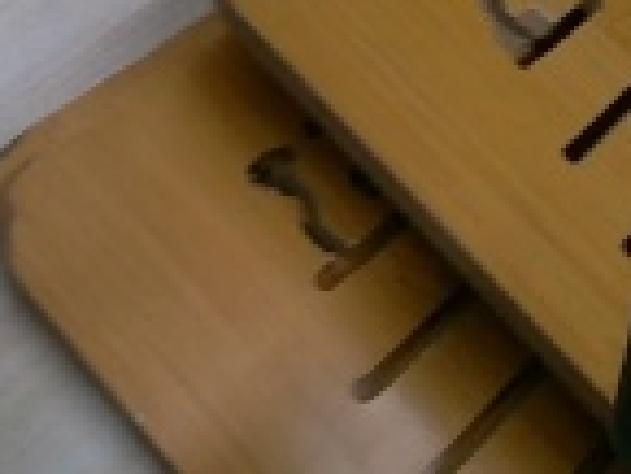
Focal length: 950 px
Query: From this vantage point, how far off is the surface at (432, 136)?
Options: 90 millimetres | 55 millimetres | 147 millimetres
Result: 147 millimetres
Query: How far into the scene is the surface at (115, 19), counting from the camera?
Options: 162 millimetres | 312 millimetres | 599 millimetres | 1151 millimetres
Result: 162 millimetres
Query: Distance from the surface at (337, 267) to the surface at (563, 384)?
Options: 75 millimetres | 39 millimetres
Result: 39 millimetres
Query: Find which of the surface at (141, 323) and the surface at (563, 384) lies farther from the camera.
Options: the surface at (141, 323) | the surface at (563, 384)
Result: the surface at (563, 384)
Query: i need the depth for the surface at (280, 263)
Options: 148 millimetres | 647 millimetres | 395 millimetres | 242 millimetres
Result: 148 millimetres
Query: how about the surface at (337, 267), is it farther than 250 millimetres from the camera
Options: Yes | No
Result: No
